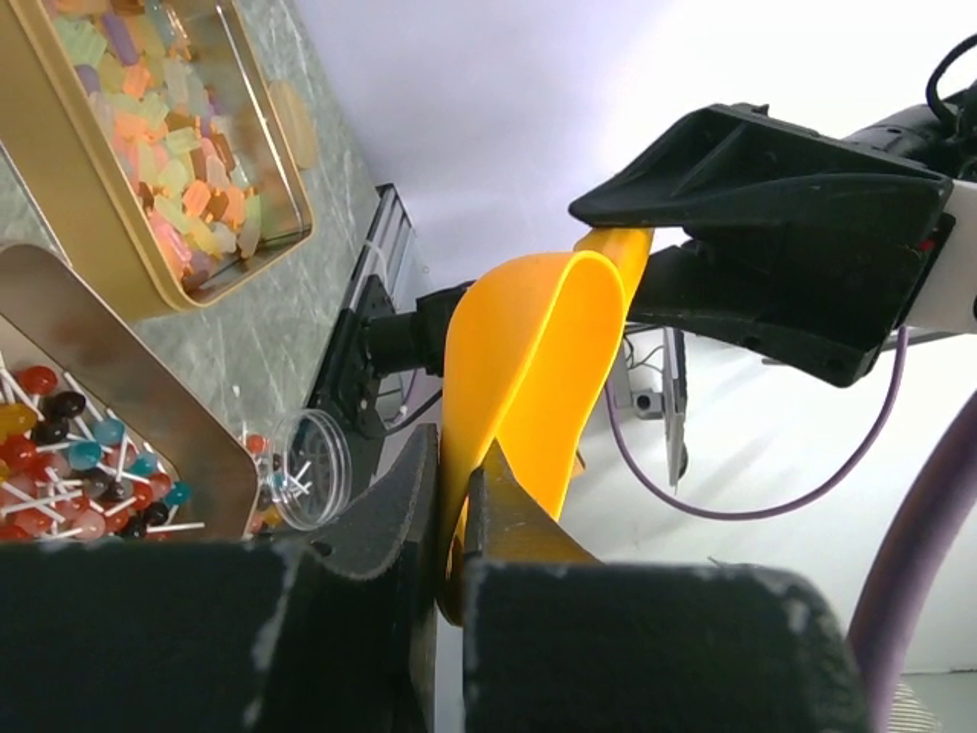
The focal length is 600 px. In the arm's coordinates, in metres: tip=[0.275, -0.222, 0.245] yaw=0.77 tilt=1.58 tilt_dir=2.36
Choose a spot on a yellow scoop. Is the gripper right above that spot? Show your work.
Yellow scoop: at (535, 332)
Spot straight below the gripper: left of the picture
Gap right in the picture ≈ -0.019 m (as if seen from straight overhead; perspective puts the point's pixel right of the landing spot)
Gap up in the picture ≈ 0.012 m
Picture right, in the arm's axes = (cos(yaw), sin(yaw)) = (cos(0.77), sin(0.77)) = (0.718, 0.696)
Picture up, in the arm's axes = (-sin(yaw), cos(yaw)) = (-0.696, 0.718)
Move = gap right · picture right + gap up · picture up = -0.019 · (0.718, 0.696) + 0.012 · (-0.696, 0.718) = (-0.022, -0.005) m
Goal = tip + move = (0.275, -0.222) + (-0.022, -0.005) = (0.253, -0.227) m
Length of the move = √((-0.022)² + (-0.005)²) = 0.023 m
Lined up (within 0.02 m)? 0.023 ≥ 0.02, so no
